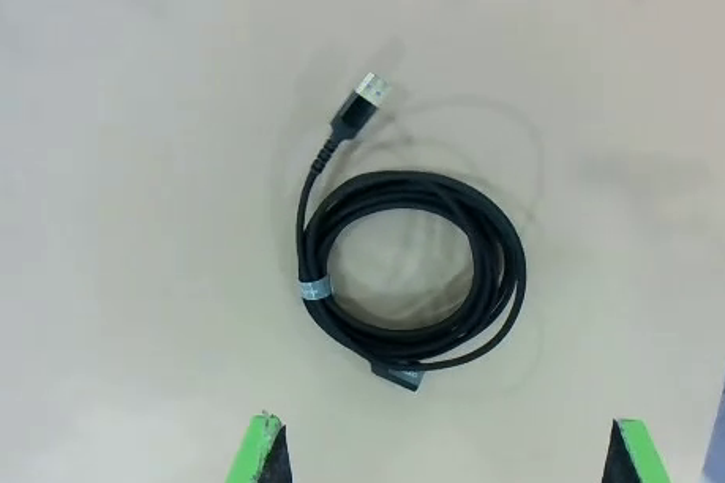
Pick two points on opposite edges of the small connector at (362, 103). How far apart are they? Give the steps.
Actual size: about 3.9 cm
Opposite edges: (334, 139), (383, 78)
Size in the image = sqrt((383 - 334)^2 + (139 - 78)^2) = 78 px
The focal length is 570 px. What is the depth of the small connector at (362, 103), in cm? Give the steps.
Distance = focal length * actual size / size in the image = 570 * 3.9 / 78 = 28.5 cm
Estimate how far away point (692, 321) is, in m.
0.374
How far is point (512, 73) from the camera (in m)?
0.295
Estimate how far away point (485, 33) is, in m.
0.285
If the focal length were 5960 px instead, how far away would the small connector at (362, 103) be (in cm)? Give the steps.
Distance = focal length * actual size / size in the image = 5960 * 3.9 / 78 = 298.0 cm
